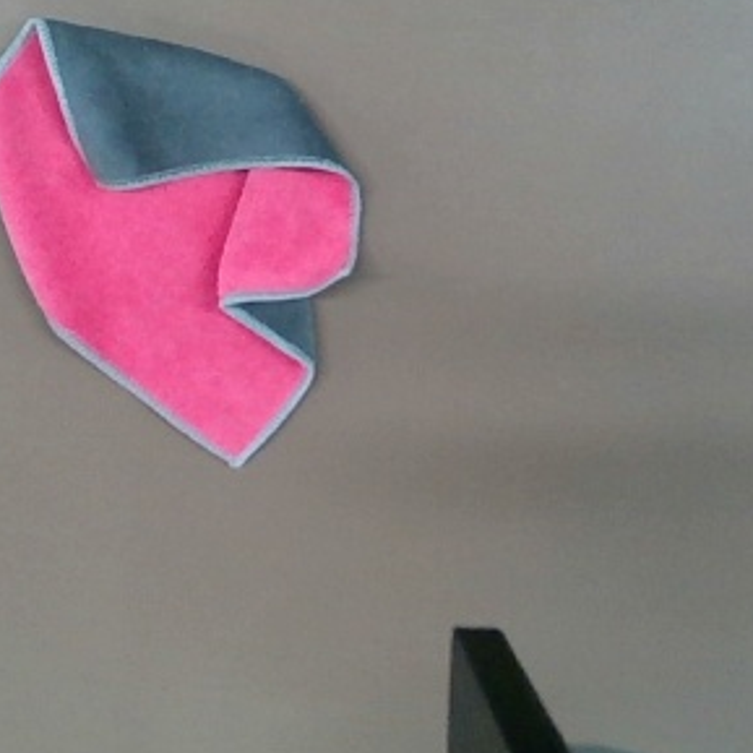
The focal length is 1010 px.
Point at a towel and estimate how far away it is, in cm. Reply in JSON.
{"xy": [181, 204], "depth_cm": 55.6}
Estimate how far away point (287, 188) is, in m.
0.540
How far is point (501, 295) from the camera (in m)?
0.563
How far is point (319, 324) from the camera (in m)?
0.569
